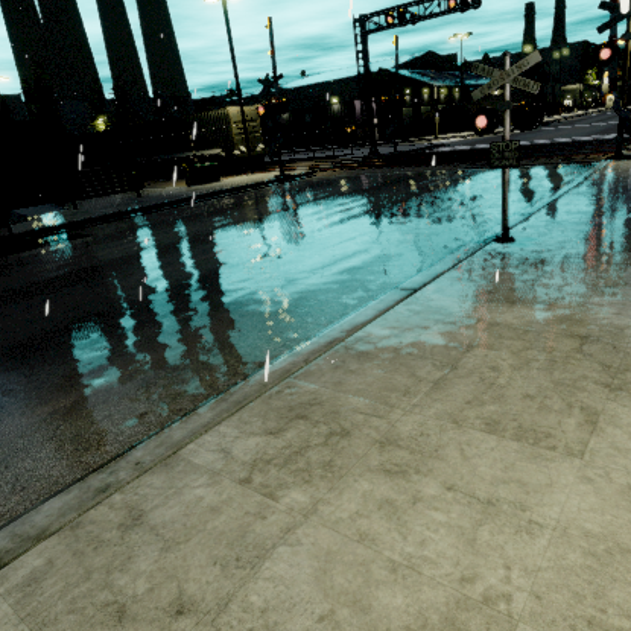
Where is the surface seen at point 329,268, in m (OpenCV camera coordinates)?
(0.26, -0.88, 8.93)

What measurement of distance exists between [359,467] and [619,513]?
1.51 meters

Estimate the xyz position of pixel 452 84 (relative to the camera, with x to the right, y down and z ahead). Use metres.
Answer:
(16.31, -27.51, 56.70)

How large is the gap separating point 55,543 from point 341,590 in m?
1.77

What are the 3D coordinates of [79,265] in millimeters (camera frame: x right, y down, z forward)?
(-5641, -1220, 11997)

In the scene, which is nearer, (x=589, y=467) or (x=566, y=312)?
(x=589, y=467)

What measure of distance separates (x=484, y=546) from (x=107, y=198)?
28394mm

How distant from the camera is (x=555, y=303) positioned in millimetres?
5355

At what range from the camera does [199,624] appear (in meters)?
2.35

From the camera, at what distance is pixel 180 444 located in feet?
12.2

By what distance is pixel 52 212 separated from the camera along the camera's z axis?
22.9m

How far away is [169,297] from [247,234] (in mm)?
5000

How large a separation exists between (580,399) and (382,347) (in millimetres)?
1882

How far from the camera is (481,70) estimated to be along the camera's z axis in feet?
24.1

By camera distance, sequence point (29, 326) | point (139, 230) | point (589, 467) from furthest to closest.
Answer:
point (139, 230) > point (29, 326) > point (589, 467)

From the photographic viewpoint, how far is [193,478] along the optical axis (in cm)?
337

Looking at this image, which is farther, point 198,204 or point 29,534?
point 198,204

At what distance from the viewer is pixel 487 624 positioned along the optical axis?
212 cm

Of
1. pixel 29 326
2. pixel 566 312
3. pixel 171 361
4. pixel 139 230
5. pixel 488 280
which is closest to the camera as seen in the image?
pixel 566 312

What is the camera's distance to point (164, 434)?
3.90 metres

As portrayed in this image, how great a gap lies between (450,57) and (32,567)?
79.6 meters

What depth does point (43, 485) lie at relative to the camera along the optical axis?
398 centimetres
